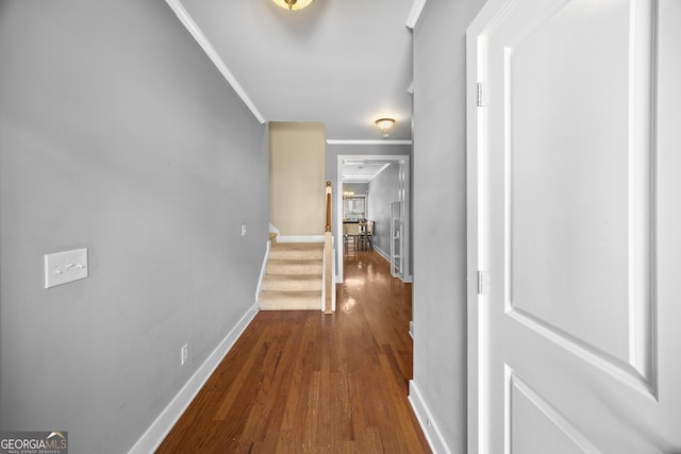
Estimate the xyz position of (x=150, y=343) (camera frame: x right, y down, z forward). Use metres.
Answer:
(-1.02, 0.63, 1.53)

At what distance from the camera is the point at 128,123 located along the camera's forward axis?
1.37m

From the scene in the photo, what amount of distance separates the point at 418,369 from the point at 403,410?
273mm

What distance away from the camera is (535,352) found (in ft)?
2.60

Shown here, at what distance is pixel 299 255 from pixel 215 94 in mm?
2500

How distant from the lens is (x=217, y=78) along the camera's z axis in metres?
2.41

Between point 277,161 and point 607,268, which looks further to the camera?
point 277,161

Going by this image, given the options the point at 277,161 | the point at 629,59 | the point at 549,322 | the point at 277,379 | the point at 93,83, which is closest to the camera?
the point at 629,59

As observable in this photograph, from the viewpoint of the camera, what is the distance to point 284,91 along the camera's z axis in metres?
2.95

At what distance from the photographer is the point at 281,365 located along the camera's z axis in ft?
7.63

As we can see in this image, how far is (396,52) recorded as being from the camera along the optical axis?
2.26 metres

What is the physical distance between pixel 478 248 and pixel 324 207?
445 centimetres

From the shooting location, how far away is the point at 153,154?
5.13 feet

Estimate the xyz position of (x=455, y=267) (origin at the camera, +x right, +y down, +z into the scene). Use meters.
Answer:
(0.52, 0.18, 1.28)

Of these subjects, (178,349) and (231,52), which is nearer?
(178,349)

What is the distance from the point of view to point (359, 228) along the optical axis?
9938 mm

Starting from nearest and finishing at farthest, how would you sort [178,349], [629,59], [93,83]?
[629,59], [93,83], [178,349]

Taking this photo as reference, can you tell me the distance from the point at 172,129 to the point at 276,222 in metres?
3.68

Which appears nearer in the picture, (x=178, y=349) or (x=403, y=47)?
(x=178, y=349)

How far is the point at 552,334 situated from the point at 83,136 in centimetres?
174

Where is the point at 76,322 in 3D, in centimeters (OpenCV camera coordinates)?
(-101, 37, 109)

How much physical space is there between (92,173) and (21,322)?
0.58 meters

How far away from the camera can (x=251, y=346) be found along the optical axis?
267 cm
